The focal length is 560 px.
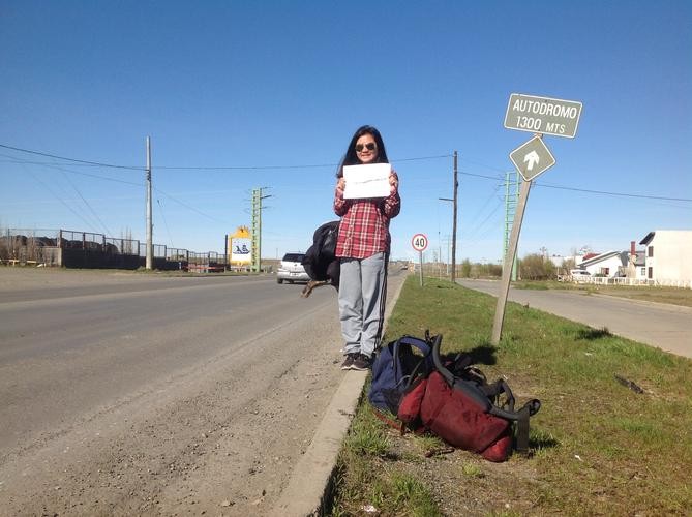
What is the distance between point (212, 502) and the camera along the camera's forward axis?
8.20ft

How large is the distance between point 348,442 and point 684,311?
59.3 ft

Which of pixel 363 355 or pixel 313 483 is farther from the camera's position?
pixel 363 355

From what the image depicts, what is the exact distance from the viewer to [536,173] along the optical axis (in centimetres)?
671

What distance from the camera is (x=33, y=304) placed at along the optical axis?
11922mm

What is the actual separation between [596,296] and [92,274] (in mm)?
27747

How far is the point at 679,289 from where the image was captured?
46.1m

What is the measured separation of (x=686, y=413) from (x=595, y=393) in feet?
2.16

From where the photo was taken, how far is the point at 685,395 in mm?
4816

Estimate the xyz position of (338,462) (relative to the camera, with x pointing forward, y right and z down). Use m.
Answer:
(2.73, -0.04, 1.00)

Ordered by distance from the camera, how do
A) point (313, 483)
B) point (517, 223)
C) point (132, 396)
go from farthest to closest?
point (517, 223), point (132, 396), point (313, 483)

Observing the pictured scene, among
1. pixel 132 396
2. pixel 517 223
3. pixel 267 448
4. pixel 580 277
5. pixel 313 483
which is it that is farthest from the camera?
pixel 580 277

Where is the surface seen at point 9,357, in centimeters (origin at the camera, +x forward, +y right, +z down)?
(596, -359, 105)

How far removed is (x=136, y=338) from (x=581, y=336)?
6320 millimetres

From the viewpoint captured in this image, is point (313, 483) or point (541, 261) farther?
point (541, 261)

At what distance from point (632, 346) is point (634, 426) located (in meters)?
3.93

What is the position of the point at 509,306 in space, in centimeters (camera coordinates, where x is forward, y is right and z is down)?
(1382, 404, 119)

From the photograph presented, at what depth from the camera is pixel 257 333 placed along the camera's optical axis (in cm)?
841

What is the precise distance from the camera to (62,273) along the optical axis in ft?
104

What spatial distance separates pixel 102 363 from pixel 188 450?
3.02 meters

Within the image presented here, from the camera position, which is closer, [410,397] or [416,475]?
[416,475]

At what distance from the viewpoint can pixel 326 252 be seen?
4.81 meters

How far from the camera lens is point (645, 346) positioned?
7301 millimetres
